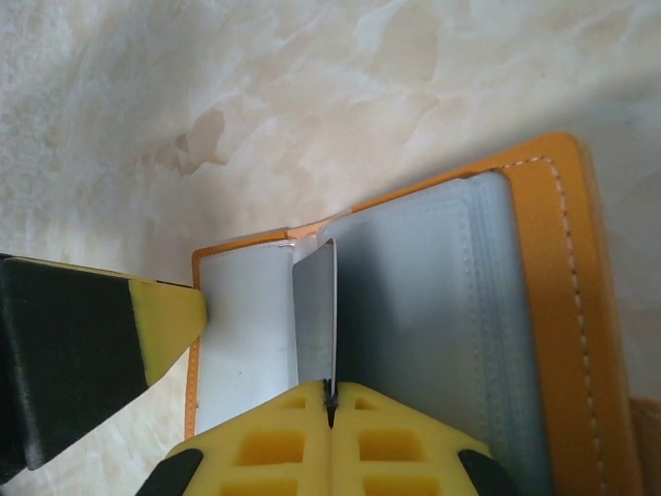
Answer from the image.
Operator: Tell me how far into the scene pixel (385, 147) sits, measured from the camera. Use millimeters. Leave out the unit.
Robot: 120
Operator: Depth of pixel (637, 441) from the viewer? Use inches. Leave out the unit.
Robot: 2.9
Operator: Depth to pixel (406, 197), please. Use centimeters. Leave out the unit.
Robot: 10.3
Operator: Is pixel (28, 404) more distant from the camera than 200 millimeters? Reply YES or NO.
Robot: NO
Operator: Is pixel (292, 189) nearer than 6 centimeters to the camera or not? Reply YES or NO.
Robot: NO
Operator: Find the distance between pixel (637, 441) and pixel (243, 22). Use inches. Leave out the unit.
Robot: 7.3
